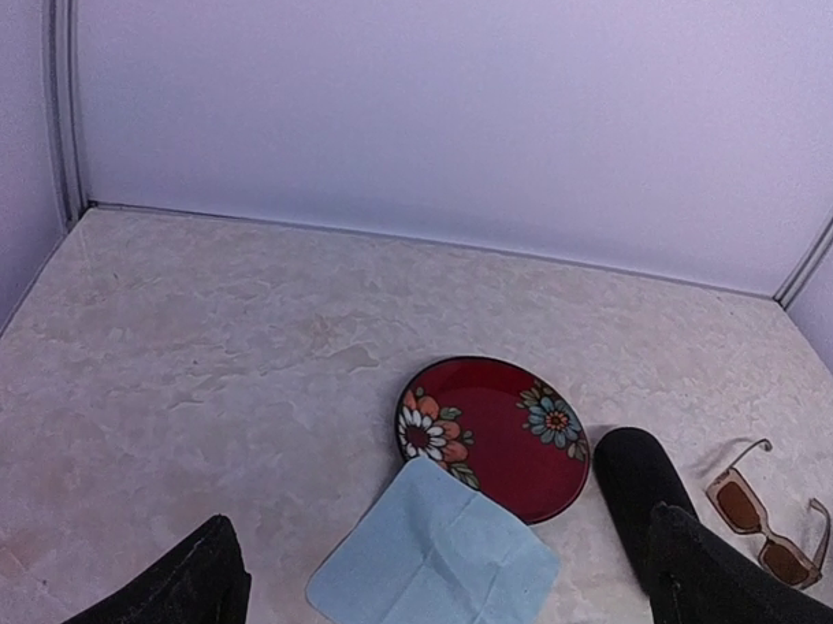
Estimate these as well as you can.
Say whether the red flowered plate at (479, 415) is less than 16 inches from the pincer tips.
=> Yes.
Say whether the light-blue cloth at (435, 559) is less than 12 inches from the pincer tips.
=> Yes.
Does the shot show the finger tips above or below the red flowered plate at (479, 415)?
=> Below.
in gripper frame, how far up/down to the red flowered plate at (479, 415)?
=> 6.4 inches down.
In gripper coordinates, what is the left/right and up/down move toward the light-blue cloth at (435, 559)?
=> 0.1 inches left; 7.3 inches down.
